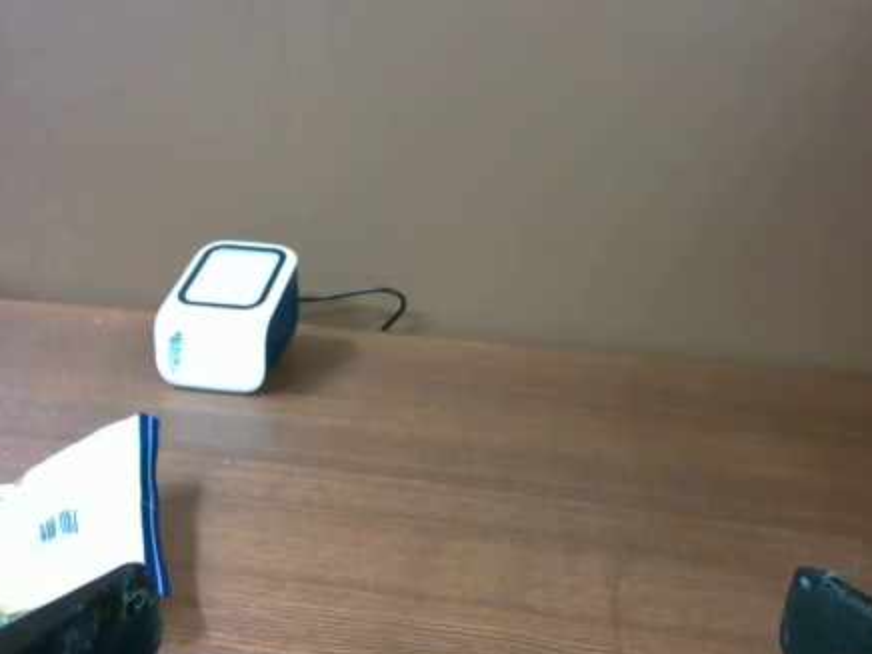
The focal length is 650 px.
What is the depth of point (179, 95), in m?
0.570
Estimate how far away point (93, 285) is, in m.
0.659
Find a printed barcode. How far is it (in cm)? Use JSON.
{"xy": [63, 523], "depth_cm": 30.4}
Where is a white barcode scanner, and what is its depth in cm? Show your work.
Location: (227, 321)
Edge pixels: (160, 308), (297, 323)
Size in the image = sqrt((297 - 160)**2 + (323 - 308)**2) = 138 px
True size ~ 10.7 cm
Distance = focal length * true size / size in the image = 650 * 10.7 / 138 = 50.4 cm
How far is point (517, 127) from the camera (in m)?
0.555
